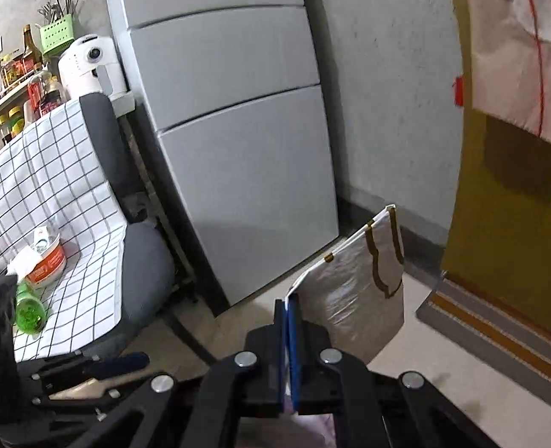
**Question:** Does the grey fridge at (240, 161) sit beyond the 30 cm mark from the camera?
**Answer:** yes

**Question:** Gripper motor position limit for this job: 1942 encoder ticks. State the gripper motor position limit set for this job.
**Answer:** 1942 encoder ticks

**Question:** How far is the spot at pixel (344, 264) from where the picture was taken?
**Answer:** around 13.1 cm

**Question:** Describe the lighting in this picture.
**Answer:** The scene is lit by soft, fairly even indoor light without harsh shadows.

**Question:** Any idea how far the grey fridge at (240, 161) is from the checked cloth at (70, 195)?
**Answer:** around 44.7 cm

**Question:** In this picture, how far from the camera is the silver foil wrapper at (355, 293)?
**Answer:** around 14.0 cm

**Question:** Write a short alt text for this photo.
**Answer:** A black gripper holds up a shiny wrapper in a tilted view of a kitchen.

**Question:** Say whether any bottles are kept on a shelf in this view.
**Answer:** Yes, there are.

